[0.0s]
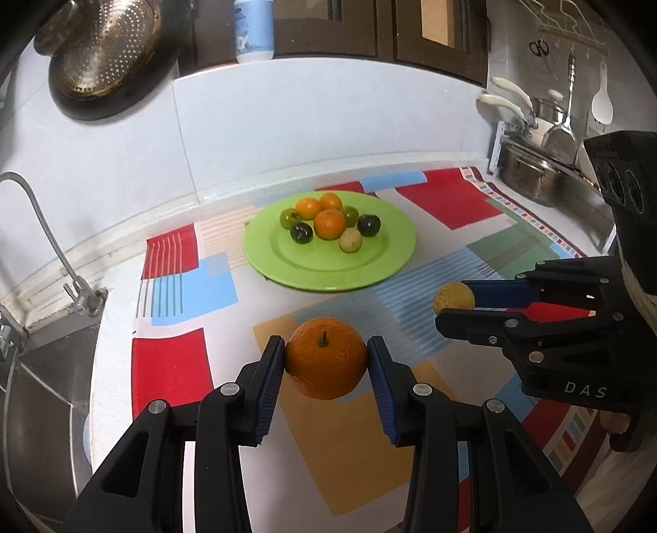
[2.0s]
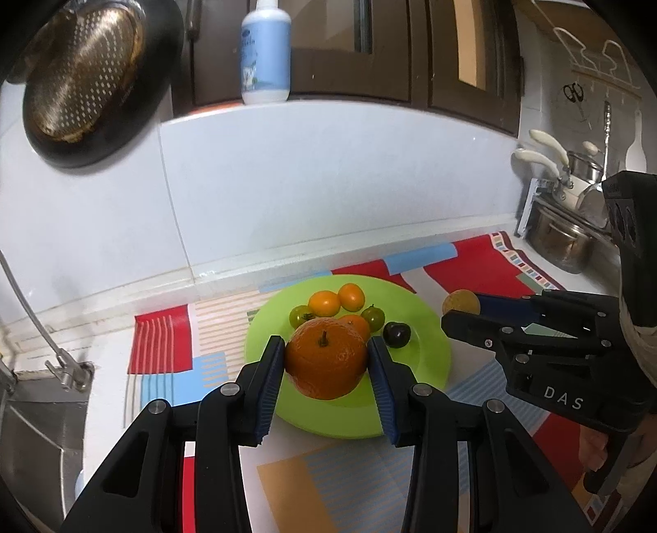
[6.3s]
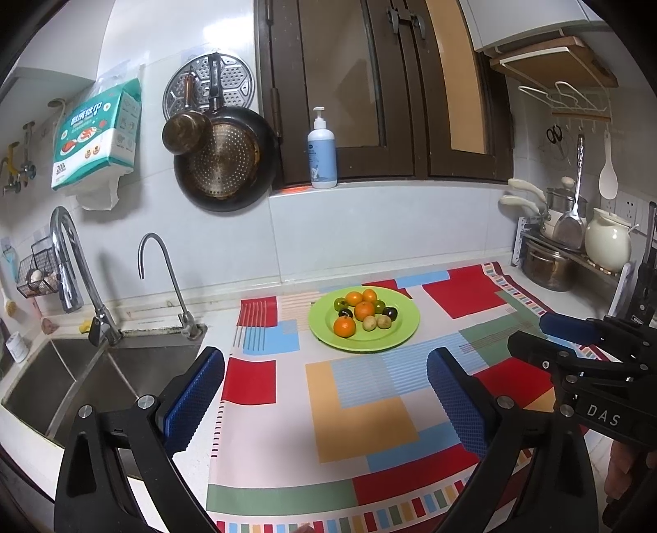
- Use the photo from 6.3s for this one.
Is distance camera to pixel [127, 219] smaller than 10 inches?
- No
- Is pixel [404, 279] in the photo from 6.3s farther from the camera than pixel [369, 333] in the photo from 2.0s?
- Yes
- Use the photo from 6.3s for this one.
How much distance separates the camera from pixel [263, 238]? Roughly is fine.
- 22 inches
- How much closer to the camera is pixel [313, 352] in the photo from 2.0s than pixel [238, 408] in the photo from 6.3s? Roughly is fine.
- 8 inches
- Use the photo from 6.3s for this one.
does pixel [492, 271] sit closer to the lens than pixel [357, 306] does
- No
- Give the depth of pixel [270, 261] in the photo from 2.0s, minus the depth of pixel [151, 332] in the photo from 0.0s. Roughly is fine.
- 5 inches
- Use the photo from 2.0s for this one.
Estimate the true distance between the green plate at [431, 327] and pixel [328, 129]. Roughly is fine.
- 10 inches
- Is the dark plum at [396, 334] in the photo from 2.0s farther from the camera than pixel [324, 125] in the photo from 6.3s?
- No
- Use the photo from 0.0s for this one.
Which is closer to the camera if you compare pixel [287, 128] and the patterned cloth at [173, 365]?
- The patterned cloth at [173, 365]
